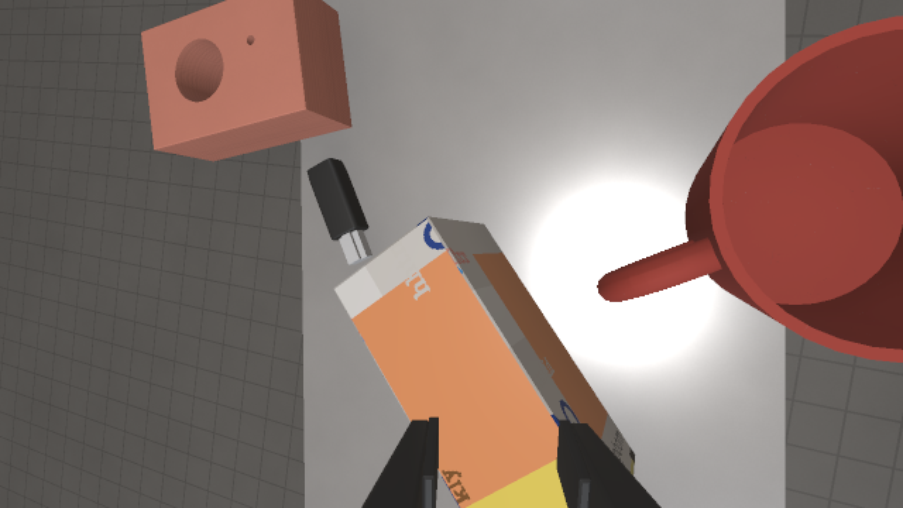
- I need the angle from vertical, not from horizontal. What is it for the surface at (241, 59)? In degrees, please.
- approximately 90 degrees
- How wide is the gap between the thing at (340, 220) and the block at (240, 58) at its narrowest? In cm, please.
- approximately 1.7 cm
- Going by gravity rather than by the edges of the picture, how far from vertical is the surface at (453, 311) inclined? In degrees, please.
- approximately 90 degrees
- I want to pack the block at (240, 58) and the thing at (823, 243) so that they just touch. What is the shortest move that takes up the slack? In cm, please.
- approximately 15.4 cm
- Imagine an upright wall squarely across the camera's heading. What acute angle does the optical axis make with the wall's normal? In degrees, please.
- approximately 70 degrees
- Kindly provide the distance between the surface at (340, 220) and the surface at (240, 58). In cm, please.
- approximately 9.2 cm
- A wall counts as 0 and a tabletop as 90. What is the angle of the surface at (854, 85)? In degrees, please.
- approximately 0 degrees
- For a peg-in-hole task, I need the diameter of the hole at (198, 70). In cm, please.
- approximately 3.2 cm
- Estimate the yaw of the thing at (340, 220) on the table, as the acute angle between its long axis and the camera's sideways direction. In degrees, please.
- approximately 66 degrees
